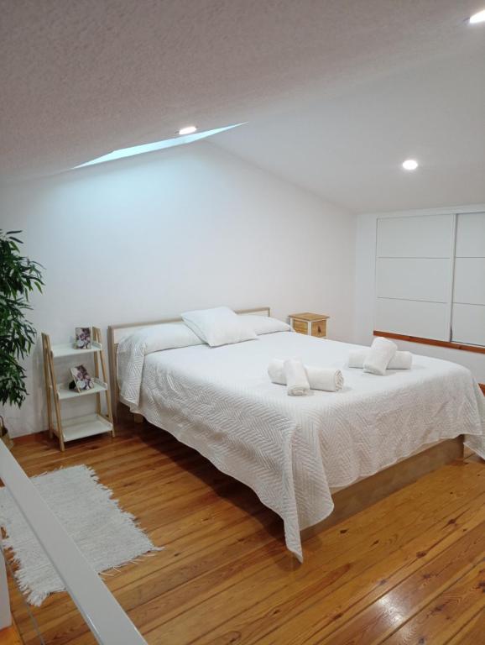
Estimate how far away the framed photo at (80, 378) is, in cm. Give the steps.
Endpoints: (81, 364), (81, 392)
Actual size ≈ 20.8 cm
Size in the image = 392 - 364 = 28 px
Focal length ≈ 480 px
Distance from the camera = focal length · actual size / size in the image = 480 · 20.8 / 28 = 356.6 cm
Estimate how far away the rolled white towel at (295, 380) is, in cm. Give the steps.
Endpoints: (294, 359), (299, 396)
Actual size ≈ 20.1 cm
Size in the image = √((299 - 294)² + (396 - 359)²) = 37 px
Distance from the camera = focal length · actual size / size in the image = 480 · 20.1 / 37 = 260.8 cm
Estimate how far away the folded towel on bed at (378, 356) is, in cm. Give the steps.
Endpoints: (388, 339), (371, 374)
Actual size ≈ 24.3 cm
Size in the image = √((388 - 371)² + (374 - 339)²) = 39 px
Distance from the camera = focal length · actual size / size in the image = 480 · 24.3 / 39 = 299.1 cm
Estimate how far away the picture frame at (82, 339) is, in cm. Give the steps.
Endpoints: (82, 327), (82, 349)
Actual size ≈ 16.4 cm
Size in the image = 349 - 327 = 22 px
Distance from the camera = focal length · actual size / size in the image = 480 · 16.4 / 22 = 357.8 cm
